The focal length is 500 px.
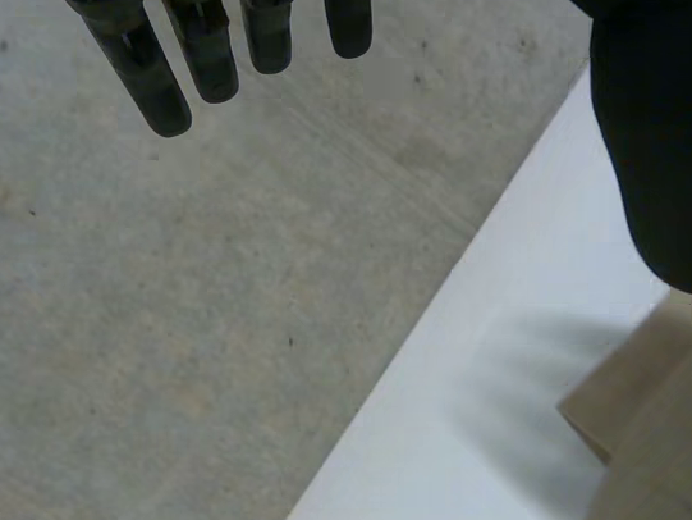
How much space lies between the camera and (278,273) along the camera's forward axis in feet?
1.705

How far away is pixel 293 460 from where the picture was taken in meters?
0.521

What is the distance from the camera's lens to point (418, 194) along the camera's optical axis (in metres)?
0.542

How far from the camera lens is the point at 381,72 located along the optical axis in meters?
0.536

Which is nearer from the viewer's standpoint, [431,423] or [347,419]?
[431,423]

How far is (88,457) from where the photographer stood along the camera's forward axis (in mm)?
494

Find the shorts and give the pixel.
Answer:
(684, 446)

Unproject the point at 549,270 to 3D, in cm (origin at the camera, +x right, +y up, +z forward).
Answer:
(14.4, -0.8, 35.0)

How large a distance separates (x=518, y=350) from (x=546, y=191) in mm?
186

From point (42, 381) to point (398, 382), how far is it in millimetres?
338

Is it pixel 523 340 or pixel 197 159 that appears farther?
pixel 197 159

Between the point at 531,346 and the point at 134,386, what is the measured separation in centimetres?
37.9

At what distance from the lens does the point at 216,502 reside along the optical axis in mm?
511

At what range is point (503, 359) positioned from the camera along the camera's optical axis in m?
0.333

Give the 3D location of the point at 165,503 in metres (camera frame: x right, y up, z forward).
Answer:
(-0.177, -0.240, 0.504)

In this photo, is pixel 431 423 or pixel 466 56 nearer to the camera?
pixel 431 423

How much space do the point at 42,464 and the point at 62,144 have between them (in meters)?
0.306

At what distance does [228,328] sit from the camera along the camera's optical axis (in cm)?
51.2
